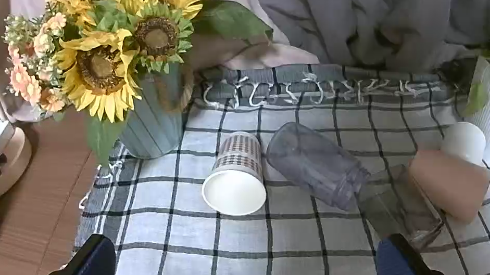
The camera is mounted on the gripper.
What translation vector, in mm, points from the camera to the white cup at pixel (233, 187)? Axes: x right, y down, z forward.
(-14, 47, 357)

